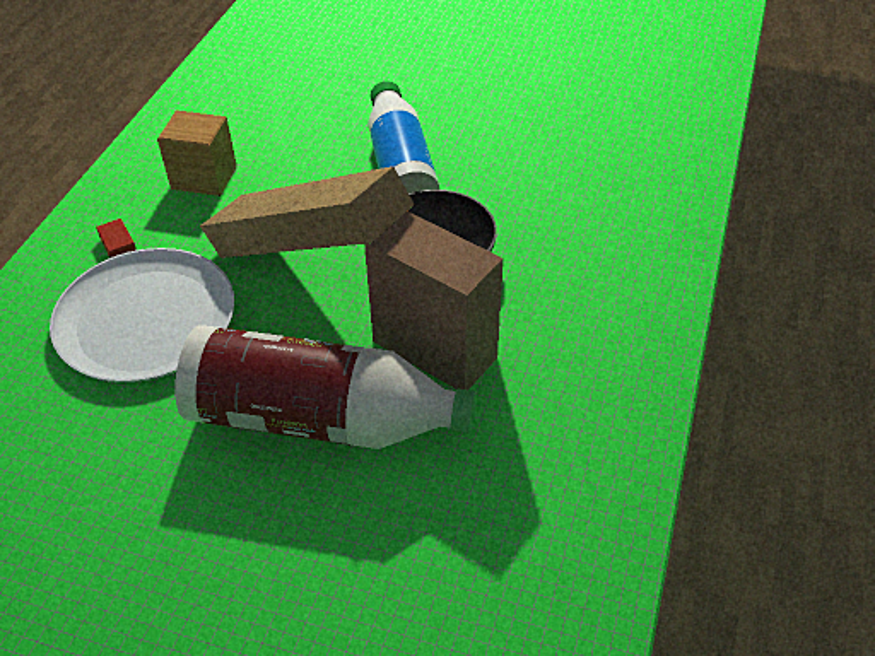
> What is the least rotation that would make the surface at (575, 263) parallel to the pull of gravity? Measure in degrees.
90
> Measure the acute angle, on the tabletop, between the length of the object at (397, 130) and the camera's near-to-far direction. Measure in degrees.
11
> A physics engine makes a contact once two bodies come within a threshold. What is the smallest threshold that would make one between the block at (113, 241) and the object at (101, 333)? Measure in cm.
0.5
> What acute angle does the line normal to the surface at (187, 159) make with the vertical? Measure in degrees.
90
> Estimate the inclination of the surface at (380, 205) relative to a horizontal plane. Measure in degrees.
57
